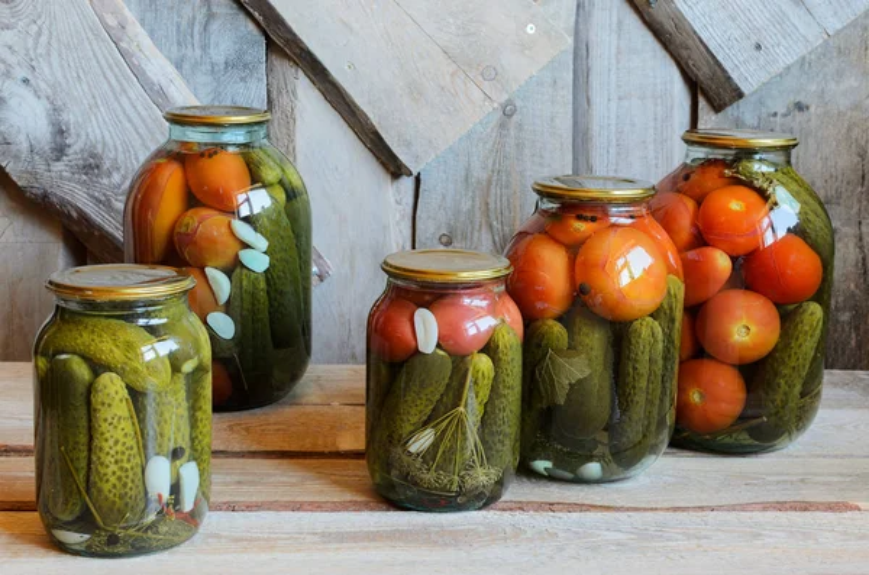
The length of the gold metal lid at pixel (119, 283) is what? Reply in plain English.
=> around 90 mm
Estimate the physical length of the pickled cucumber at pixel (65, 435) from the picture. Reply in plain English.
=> 99 mm.
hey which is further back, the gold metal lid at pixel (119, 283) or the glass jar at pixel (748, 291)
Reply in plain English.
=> The glass jar, I'd say.
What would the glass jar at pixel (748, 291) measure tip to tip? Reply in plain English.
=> Best guess, 227 mm.
